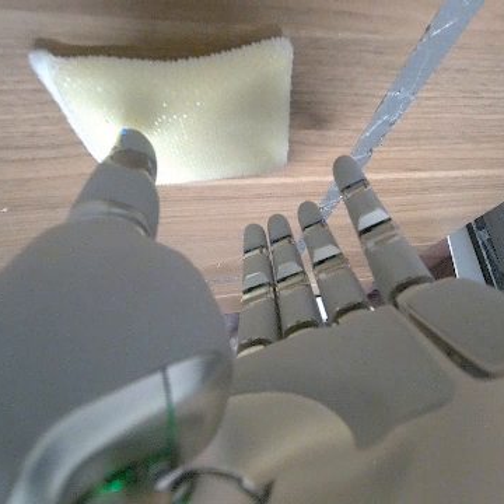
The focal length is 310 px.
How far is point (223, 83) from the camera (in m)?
0.136
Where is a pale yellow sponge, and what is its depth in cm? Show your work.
Location: (206, 104)
Edge pixels: (68, 118), (289, 107)
Apparent span = √((289 − 68)² + (118 − 107)²) = 221 px
Real span ≈ 10.1 cm
Distance = focal length × real span ÷ apparent span = 310 × 10.1 ÷ 221 = 14.2 cm
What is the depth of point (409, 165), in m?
0.245
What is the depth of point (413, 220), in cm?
35.5
